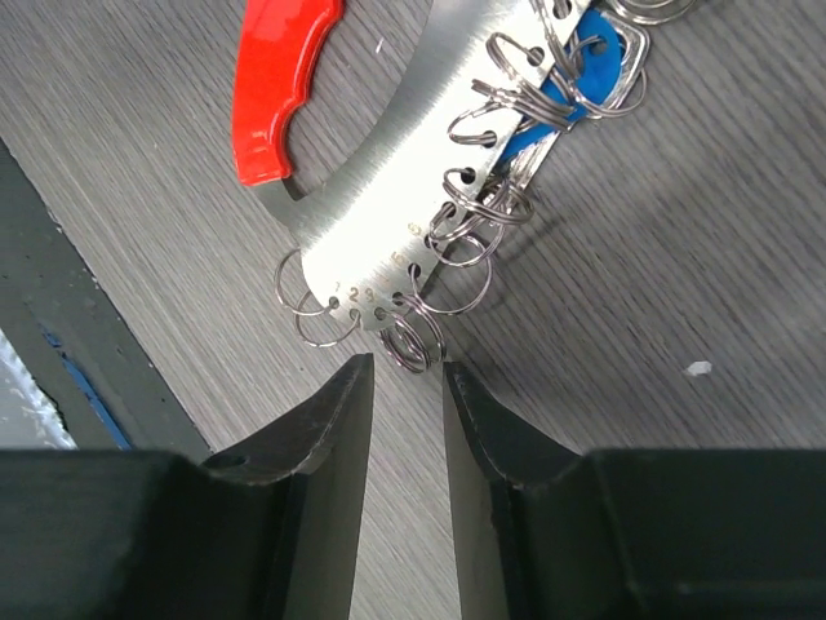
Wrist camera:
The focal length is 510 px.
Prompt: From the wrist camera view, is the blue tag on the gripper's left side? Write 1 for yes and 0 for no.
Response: 0

